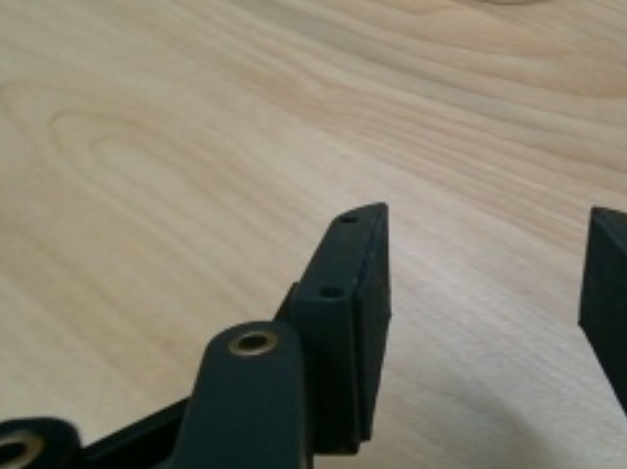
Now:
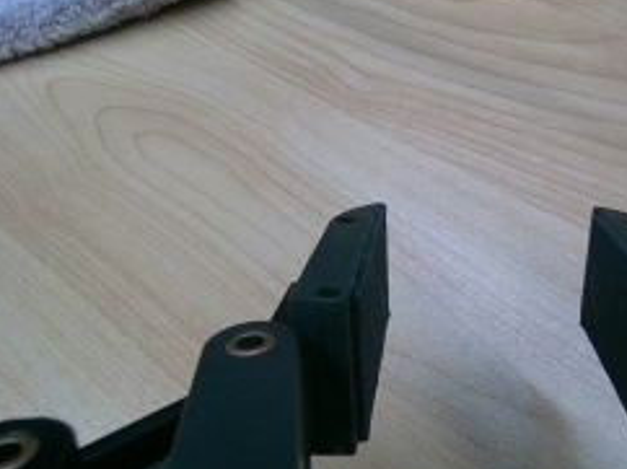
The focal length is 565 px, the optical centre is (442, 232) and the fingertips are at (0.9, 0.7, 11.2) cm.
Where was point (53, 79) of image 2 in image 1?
[4, 83]
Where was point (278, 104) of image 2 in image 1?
[238, 112]
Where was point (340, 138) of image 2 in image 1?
[300, 146]
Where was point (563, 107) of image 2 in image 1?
[516, 118]
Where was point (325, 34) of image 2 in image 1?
[284, 43]
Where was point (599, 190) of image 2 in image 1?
[548, 198]
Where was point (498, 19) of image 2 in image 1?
[454, 32]
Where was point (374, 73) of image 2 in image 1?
[333, 83]
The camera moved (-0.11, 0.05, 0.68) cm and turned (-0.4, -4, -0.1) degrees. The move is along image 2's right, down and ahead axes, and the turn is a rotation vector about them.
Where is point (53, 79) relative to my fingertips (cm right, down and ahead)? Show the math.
In image 1: (4, 83)
Lens distortion: small, but the shift is too small to rely on once the turn is undone
Depth by eye ≈ 20.1 cm
Right of the camera ≈ -14.0 cm
Down from the camera ≈ -5.5 cm
From the fingertips = (right, down, depth) - fingertips = (-14.0, -5.5, 20.1) - (0.9, 0.7, 11.2) = (-14.9, -6.2, 8.9) cm
Would the fingertips close on that exact spot? no
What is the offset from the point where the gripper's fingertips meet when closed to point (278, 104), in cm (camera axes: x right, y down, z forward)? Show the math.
In image 1: (238, 112)
Lens distortion: small
Without the rotation = (238, 112) rotated by (0.4, 4, 0.1) degrees = (282, 110)
Shift in y = 110 - 104 = 6 px, too small to triangulate
Depth by eye ≈ 18.6 cm
Right of the camera = (x - centre x) · depth / focal length = (278 - 442) · 18.6 / 565 = -5.4 cm
Down from the camera = (y - centre y) · depth / focal length = (104 - 232) · 18.6 / 565 = -4.2 cm
From the fingertips = (right, down, depth) - fingertips = (-5.4, -4.2, 18.6) - (0.9, 0.7, 11.2) = (-6.3, -4.9, 7.4) cm
Would the fingertips close on that exact spot? no
